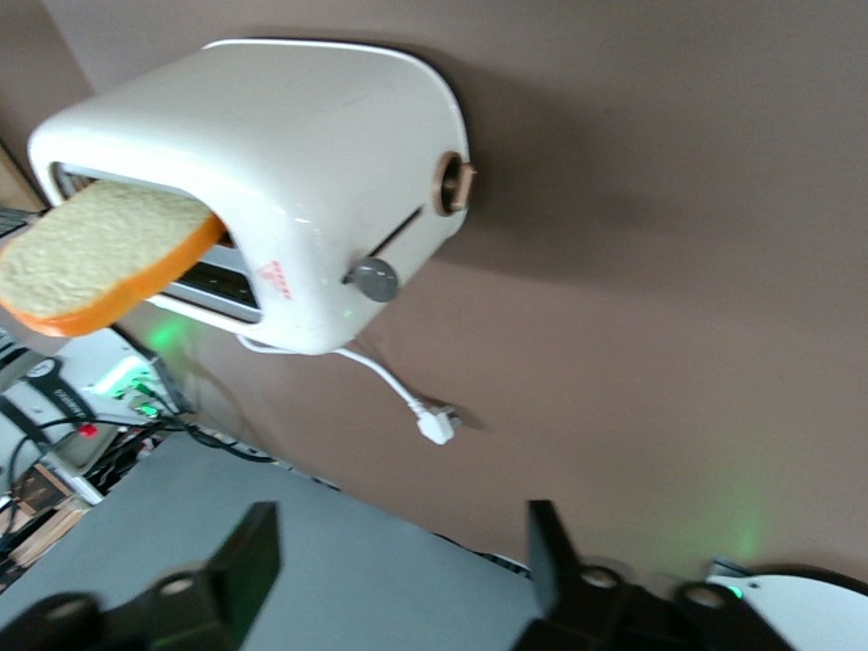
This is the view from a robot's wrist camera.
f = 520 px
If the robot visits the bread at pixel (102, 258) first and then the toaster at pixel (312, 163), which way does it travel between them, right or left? right
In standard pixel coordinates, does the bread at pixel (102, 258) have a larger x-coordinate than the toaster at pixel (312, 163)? no
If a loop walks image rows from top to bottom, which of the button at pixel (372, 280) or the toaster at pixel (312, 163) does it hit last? the button
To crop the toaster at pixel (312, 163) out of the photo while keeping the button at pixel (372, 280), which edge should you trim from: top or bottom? top
